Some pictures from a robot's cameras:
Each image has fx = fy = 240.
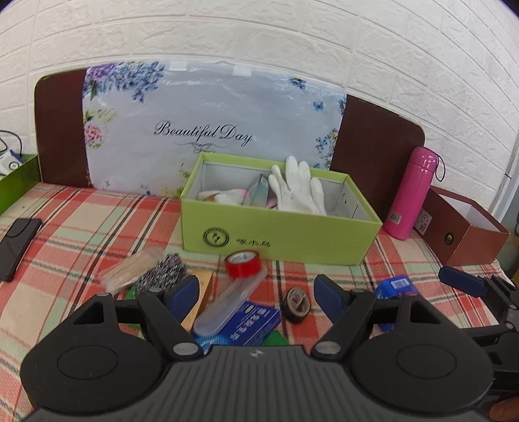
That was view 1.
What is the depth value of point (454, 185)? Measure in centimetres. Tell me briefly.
I'd say 50.6 centimetres.
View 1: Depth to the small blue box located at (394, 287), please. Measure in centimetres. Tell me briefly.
Estimated at 27.1 centimetres.
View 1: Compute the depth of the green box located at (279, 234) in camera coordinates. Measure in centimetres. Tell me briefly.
Maybe 32.1 centimetres.
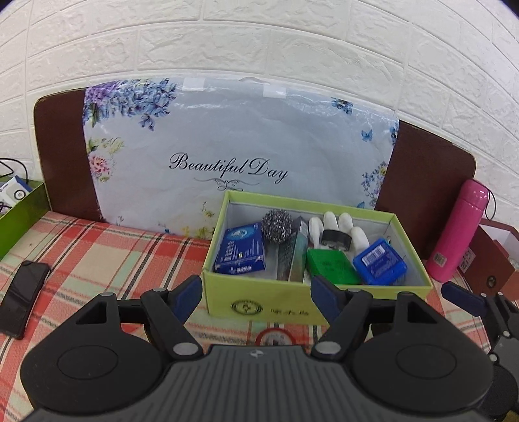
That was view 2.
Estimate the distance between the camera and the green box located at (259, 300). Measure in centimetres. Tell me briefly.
Estimated at 25.4 centimetres.
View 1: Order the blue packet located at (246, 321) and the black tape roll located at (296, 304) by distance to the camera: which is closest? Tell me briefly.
The blue packet is nearer.
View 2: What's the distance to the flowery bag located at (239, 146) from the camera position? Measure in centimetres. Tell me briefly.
Roughly 32.5 centimetres.
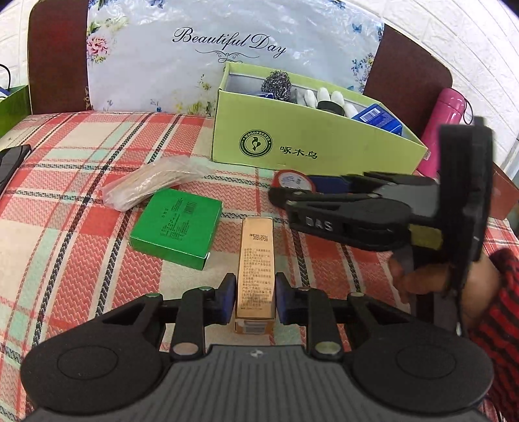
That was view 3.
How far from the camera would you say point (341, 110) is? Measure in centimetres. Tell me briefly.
Maybe 33.7 centimetres.
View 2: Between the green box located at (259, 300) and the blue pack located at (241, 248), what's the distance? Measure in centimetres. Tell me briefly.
Approximately 7.3 centimetres.
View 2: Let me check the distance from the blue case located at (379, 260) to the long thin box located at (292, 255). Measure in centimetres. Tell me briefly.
Roughly 11.4 centimetres.
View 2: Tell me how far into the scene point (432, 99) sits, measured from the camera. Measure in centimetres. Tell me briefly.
The camera is 27.7 centimetres from point (432, 99).
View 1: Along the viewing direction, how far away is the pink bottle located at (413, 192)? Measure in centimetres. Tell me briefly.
Maybe 41.2 centimetres.
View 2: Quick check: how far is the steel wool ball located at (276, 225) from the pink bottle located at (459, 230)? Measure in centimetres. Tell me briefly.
My estimate is 34.0 centimetres.
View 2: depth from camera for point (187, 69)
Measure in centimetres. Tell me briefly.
Roughly 28.4 centimetres.
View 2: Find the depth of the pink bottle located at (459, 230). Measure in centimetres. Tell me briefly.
Close to 32.1 centimetres.
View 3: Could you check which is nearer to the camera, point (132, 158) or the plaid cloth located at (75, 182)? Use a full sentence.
It looks like the plaid cloth located at (75, 182) is nearer.
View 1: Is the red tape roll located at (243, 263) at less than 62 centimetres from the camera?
yes
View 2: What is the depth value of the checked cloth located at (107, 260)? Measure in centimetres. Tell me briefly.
Around 32.9 centimetres.
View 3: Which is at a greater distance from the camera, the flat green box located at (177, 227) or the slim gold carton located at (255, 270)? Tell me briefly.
Farther: the flat green box
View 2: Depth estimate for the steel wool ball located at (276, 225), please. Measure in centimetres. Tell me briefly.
I'd say 31.9 centimetres.
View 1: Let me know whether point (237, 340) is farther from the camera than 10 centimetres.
yes
